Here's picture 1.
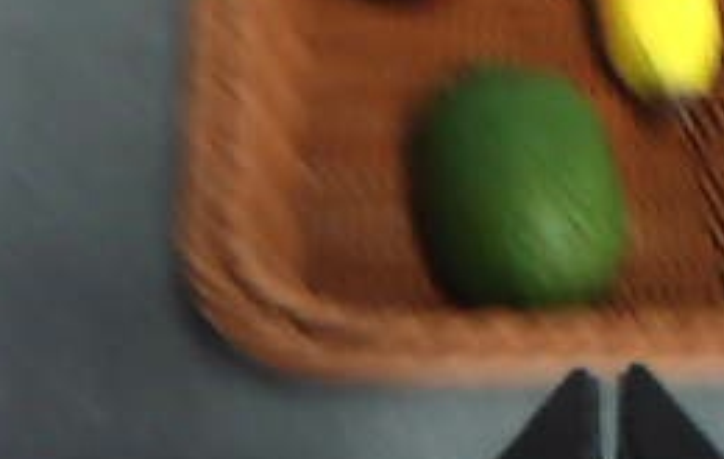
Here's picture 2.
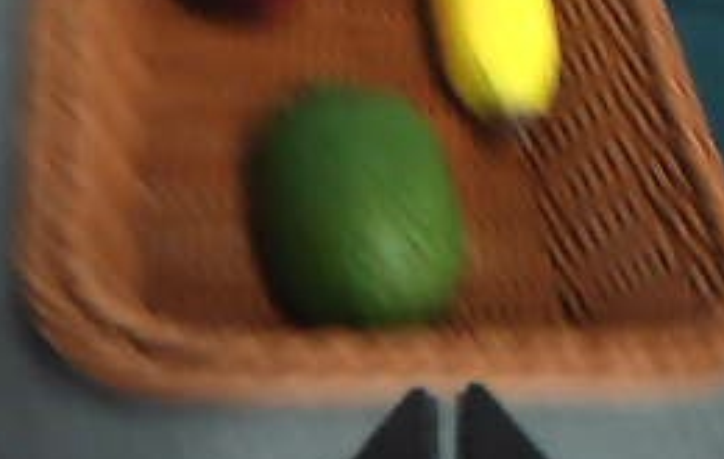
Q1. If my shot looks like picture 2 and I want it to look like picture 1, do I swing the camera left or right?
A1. left

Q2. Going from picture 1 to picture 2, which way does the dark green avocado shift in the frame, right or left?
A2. left

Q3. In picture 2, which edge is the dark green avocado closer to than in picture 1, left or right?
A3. left

